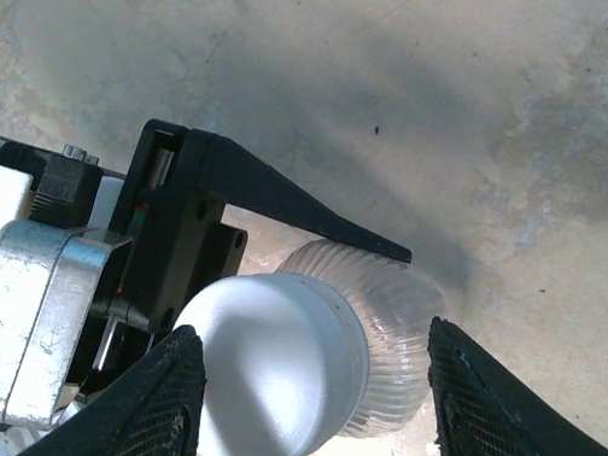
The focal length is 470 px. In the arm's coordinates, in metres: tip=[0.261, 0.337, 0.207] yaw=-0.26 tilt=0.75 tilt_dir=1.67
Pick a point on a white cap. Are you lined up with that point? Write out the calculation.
White cap: at (268, 364)
Going straight down, the gripper lands at: (317, 348)
Gap right in the picture ≈ -0.010 m
Gap up in the picture ≈ -0.003 m
Picture right, in the arm's axes = (cos(yaw), sin(yaw)) = (cos(-0.26), sin(-0.26)) = (0.966, -0.257)
Picture up, in the arm's axes = (-sin(yaw), cos(yaw)) = (0.257, 0.966)
Move = gap right * picture right + gap up * picture up = -0.010 * (0.966, -0.257) + (-0.003) * (0.257, 0.966) = (-0.010, 0.000) m
Goal = tip + move = (0.261, 0.337) + (-0.010, 0.000) = (0.251, 0.337) m
Length of the move = sqrt((-0.010)^2 + 0.000^2) = 0.010 m
Lined up (within 0.02 m)? 0.010 < 0.02, so yes
